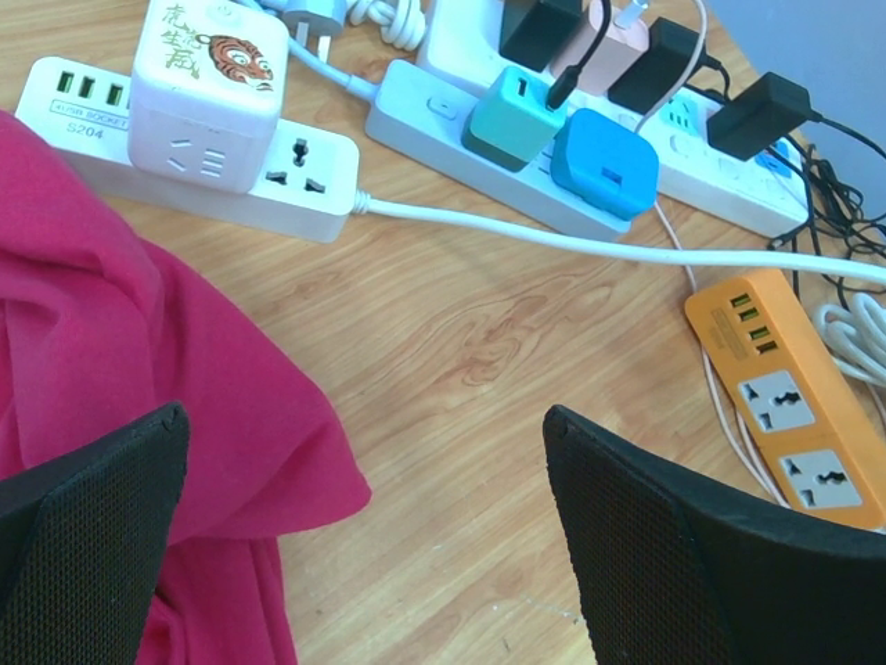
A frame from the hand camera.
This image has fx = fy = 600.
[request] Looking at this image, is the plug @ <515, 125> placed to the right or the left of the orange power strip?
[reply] left
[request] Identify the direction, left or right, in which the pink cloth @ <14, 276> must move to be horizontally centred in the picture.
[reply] right
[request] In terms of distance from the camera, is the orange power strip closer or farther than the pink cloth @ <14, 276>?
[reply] farther
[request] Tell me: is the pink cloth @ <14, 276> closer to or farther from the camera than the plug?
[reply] closer
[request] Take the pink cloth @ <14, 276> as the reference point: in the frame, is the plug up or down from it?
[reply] up
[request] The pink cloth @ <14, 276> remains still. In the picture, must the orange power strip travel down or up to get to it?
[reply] up
